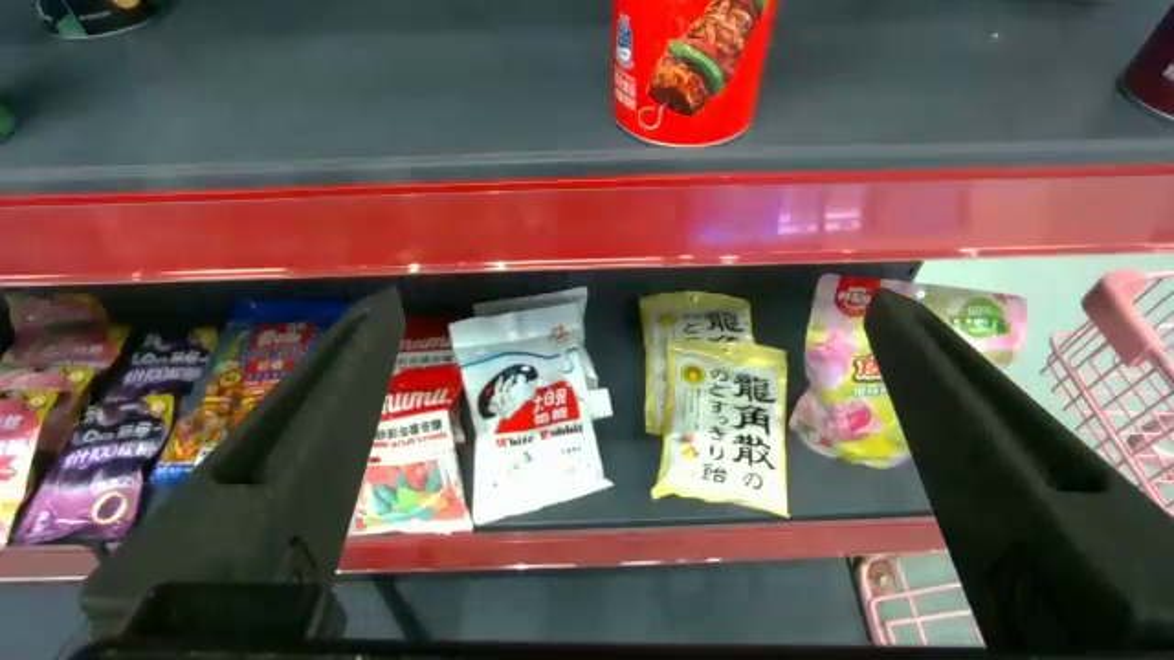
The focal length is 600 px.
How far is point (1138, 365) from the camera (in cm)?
46.8
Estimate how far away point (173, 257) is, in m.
0.26
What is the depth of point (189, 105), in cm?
30.2
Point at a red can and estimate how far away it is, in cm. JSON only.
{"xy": [690, 43], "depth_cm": 22.8}
